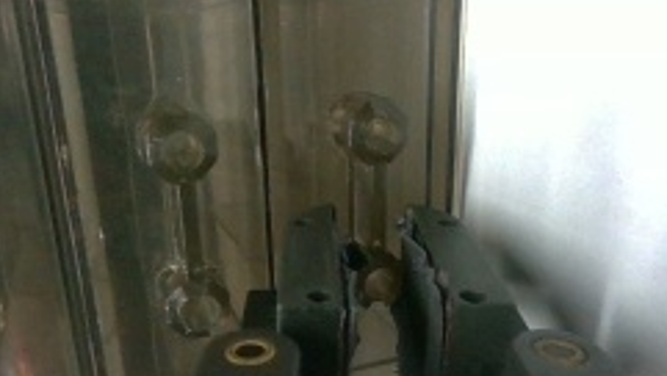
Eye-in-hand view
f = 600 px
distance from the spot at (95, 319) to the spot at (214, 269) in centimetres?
2.1
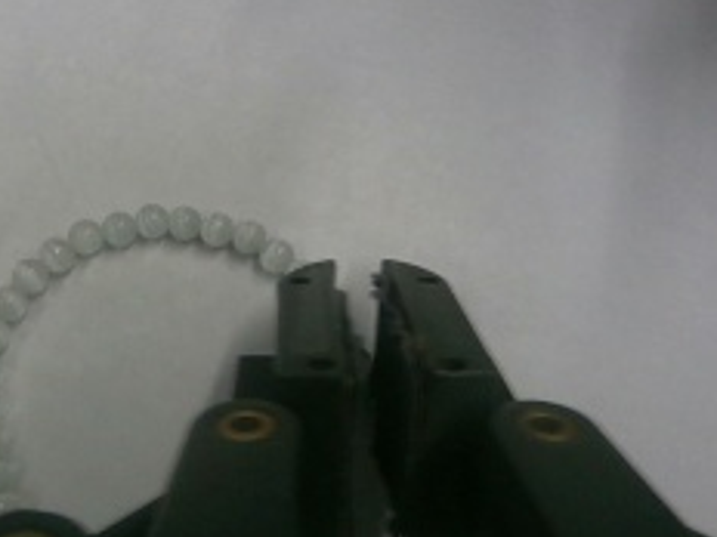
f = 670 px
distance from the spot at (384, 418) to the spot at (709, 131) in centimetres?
9.4
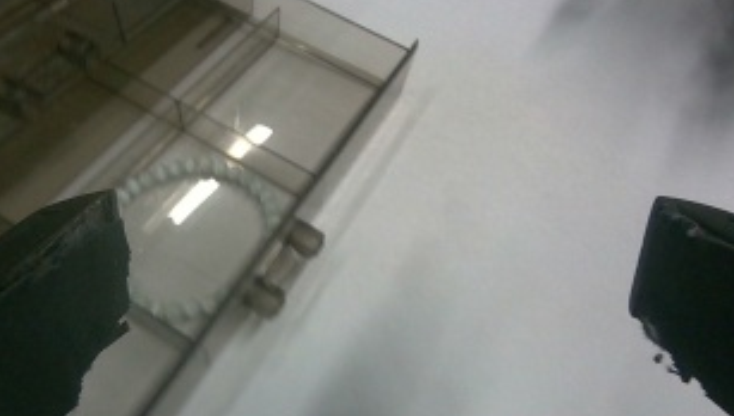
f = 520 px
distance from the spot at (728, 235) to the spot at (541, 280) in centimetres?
12.8
